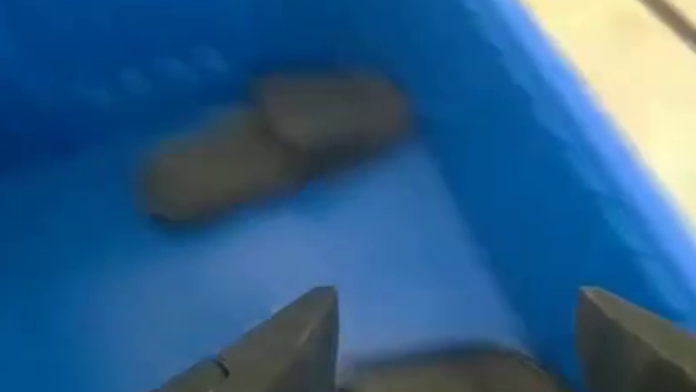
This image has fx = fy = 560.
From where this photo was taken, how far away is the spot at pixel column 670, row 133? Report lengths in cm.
151.8 cm
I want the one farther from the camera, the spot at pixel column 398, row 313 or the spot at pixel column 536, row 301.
the spot at pixel column 398, row 313
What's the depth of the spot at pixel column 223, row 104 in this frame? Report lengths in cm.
51.7 cm
